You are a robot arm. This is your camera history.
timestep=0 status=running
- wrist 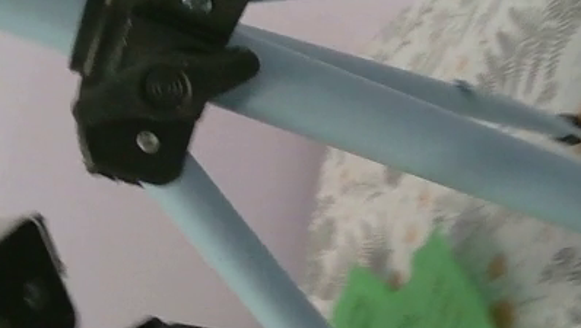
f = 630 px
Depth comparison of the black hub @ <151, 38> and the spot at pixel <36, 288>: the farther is the spot at pixel <36, 288>.
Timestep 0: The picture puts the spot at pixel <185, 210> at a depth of 14.0 centimetres.
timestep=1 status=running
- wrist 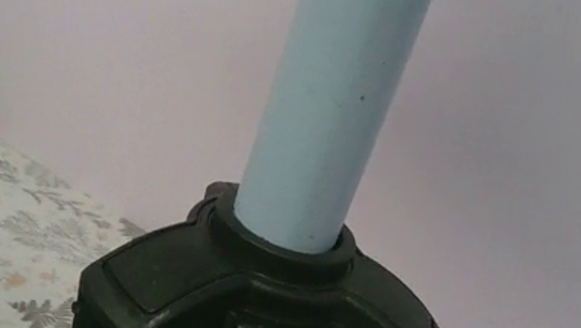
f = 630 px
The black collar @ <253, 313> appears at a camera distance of 9.3 centimetres.
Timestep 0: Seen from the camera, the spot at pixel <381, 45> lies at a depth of 77.8 centimetres.
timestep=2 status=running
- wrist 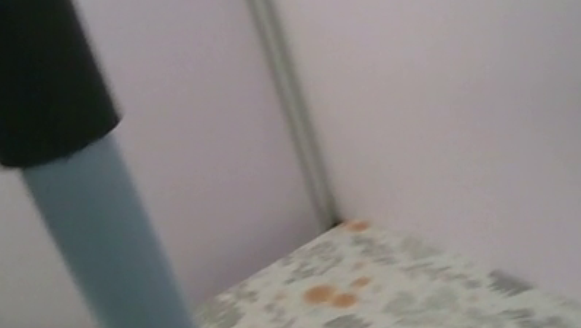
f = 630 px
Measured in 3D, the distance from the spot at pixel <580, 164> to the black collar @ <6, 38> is 53.7 centimetres.
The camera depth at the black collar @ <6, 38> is 9.8 centimetres.
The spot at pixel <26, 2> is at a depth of 9.9 centimetres.
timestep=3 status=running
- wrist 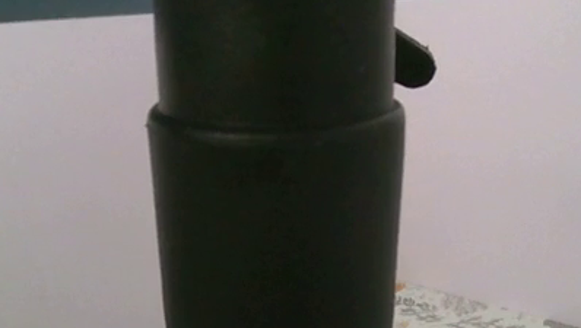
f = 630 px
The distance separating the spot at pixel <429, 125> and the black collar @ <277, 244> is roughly 67.8 centimetres.
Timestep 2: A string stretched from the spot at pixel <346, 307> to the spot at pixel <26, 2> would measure 66.8 centimetres.
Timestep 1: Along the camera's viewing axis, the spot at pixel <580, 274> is 47.4 centimetres out.
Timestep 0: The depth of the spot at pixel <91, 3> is 12.9 centimetres.
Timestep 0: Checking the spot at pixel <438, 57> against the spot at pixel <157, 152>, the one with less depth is the spot at pixel <157, 152>.
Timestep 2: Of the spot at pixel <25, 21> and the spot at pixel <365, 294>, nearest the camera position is the spot at pixel <25, 21>.
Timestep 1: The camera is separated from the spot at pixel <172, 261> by 9.6 centimetres.
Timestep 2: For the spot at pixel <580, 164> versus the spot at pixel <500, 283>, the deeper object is the spot at pixel <500, 283>.
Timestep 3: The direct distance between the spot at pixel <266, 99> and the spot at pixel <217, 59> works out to 0.6 centimetres.
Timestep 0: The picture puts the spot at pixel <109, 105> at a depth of 12.6 centimetres.
